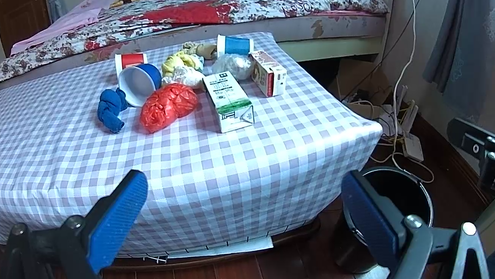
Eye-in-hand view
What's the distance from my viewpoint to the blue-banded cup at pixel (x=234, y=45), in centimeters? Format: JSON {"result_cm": 51.6}
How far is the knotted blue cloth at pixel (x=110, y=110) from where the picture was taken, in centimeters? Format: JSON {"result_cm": 37.0}
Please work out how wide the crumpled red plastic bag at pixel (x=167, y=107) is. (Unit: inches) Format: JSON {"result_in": 2.4}
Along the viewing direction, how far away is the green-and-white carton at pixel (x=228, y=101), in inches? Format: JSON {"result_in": 13.8}
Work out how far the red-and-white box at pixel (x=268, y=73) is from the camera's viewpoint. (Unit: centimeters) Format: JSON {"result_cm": 39.0}
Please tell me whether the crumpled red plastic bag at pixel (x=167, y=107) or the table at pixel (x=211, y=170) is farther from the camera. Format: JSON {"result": "crumpled red plastic bag"}
